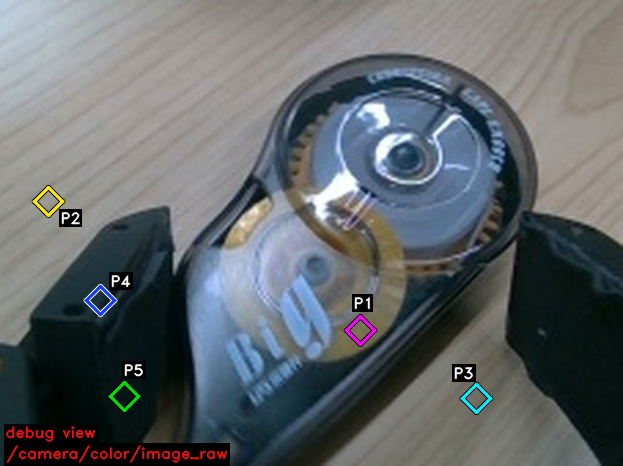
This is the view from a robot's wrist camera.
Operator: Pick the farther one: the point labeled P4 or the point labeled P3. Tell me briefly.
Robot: the point labeled P3
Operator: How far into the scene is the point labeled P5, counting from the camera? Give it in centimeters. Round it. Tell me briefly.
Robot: About 7 cm.
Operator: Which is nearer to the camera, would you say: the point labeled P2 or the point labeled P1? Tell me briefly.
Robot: Going with the point labeled P1.
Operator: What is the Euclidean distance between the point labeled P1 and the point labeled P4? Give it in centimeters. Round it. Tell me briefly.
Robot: Best guess: 4 cm.
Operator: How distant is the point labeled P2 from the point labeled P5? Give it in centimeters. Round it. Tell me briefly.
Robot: ~6 cm
